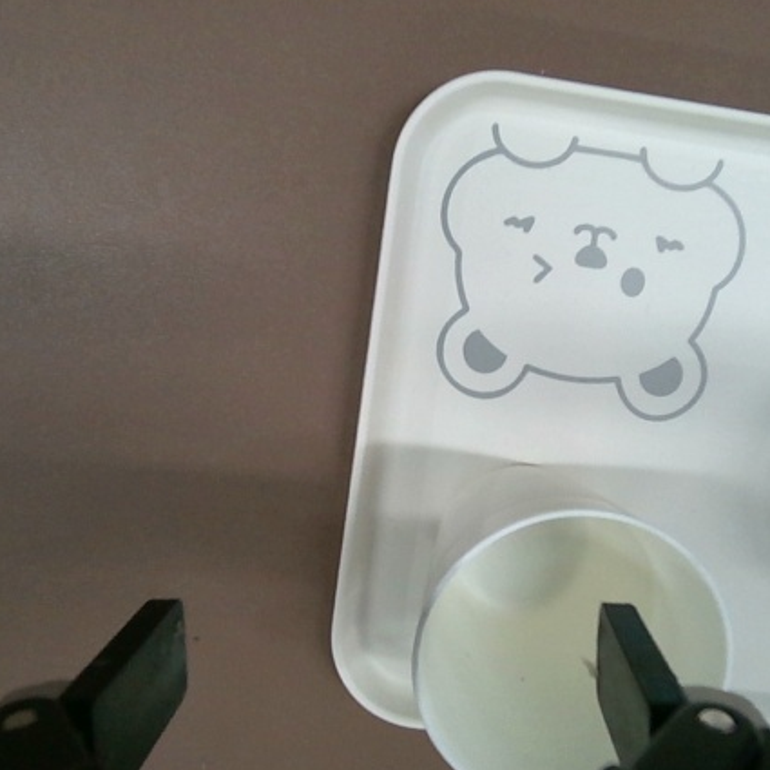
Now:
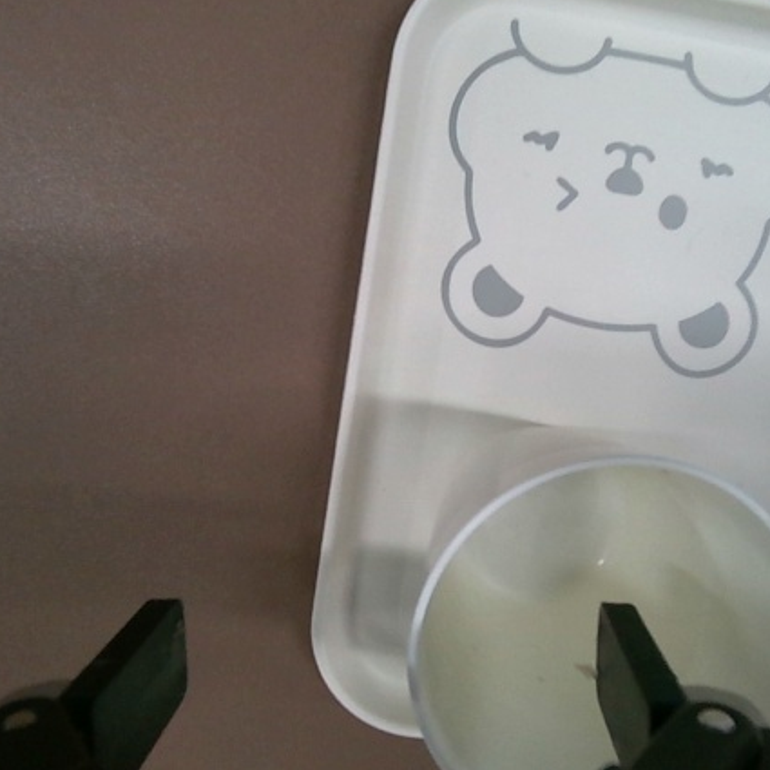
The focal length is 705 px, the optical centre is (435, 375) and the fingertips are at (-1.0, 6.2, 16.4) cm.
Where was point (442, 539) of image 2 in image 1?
[440, 566]
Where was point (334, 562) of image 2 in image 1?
[349, 580]
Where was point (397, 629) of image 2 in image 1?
[403, 637]
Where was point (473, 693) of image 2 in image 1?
[465, 692]
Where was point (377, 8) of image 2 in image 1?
[379, 117]
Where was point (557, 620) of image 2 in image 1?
[539, 629]
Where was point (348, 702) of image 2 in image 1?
[361, 697]
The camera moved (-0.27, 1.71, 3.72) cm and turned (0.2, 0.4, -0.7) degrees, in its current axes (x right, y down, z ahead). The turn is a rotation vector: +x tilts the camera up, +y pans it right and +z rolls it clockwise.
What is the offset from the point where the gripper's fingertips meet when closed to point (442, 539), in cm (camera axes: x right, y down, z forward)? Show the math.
In image 1: (440, 566)
Lens distortion: small
Without the rotation = (440, 566) rotated by (-0.2, -0.4, 0.7) degrees = (433, 569)
Shift in y = 569 - 539 = 30 px
Pixels from centre = 569 - 375 = 194 px
Depth = (focal length · move down - pixels from centre · move ahead) / shift = (705 · 1.71 - 194 · 3.72) / 30 = (1205.55 - 721.68) / 30 = 483.87 / 30 = 16.1 cm
Right of the camera = (x - centre x) · depth / focal length = (442 - 435) · 16.1 / 705 = 0.2 cm
Down from the camera = (y - centre y) · depth / focal length = (539 - 375) · 16.1 / 705 = 3.7 cm
From the fingertips = (right, down, depth) - fingertips = (0.2, 3.7, 16.1) - (-1.0, 6.2, 16.4) = (1.2, -2.5, -0.3) cm
Between the fingers? no
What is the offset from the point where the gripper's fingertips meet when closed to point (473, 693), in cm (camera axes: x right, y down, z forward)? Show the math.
In image 1: (465, 692)
Lens distortion: small
Without the rotation = (465, 692) rotated by (-0.2, -0.4, 0.7) degrees = (456, 695)
Shift in x = 456 - 473 = -17 px
Pixels from centre = 456 - 435 = 21 px
Depth = (focal length · move right - pixels from centre · move ahead) / shift = (705 · (-0.27) - 21 · 3.72) / (-17) = (-190.35 - 78.12) / (-17) = -268.47 / (-17) = 15.8 cm
Right of the camera = (x - centre x) · depth / focal length = (473 - 435) · 15.8 / 705 = 0.9 cm
Down from the camera = (y - centre y) · depth / focal length = (693 - 375) · 15.8 / 705 = 7.1 cm
From the fingertips = (right, down, depth) - fingertips = (0.9, 7.1, 15.8) - (-1.0, 6.2, 16.4) = (1.9, 0.9, -0.6) cm
Between the fingers? yes
